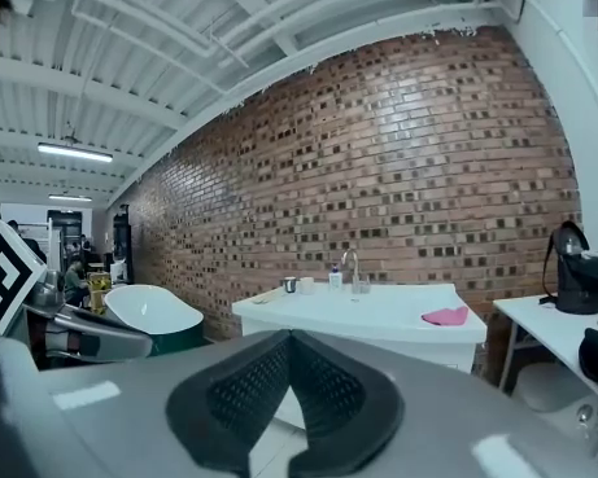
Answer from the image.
Question: The spot at pixel (223, 69) vs the vanity located at (363, 312): is the first one farther from the camera? Return JSON.
Answer: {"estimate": true}

Question: How much deeper does the spot at pixel (235, 284) sit in the image than the spot at pixel (311, 224)? Report lengths in feet. Return JSON.
Answer: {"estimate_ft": 1}

Question: Depth reading at the spot at pixel (265, 183)? Report lengths in feet. Return JSON.
Answer: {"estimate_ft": 5}

Question: Between the spot at pixel (462, 228) and the spot at pixel (196, 130), what's closest to the camera? Return JSON.
Answer: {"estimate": "spot at pixel (462, 228)"}

Question: If you measured straight from the vanity located at (363, 312) to the spot at pixel (265, 183) with a ruler, what would you get? Report lengths in feet. Return JSON.
Answer: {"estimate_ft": 4}

